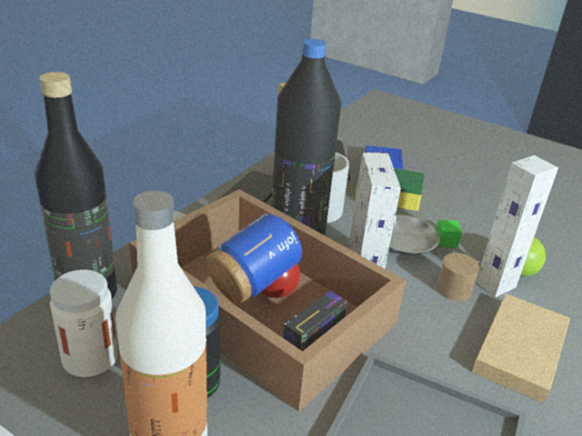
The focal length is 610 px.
If I'm looking through this camera, how far away is the bottle at pixel (72, 190)? Round it.
69 cm
Figure out whether the jar at pixel (84, 322) or the box at pixel (375, 208) is nearer the camera.
the jar
Tell me the distance from the viewpoint to the surface at (219, 301). Round it.
71 cm
How much distance separates the camera from the surface at (306, 213)? Round it.
88 cm
Check whether the distance from the camera to the surface at (179, 192) is below 150 cm.
no
Of the surface at (95, 191) and the surface at (192, 362), which lies nearer to the camera?
the surface at (192, 362)
what is distance of the surface at (231, 312) to the camera
Round it.
70 cm
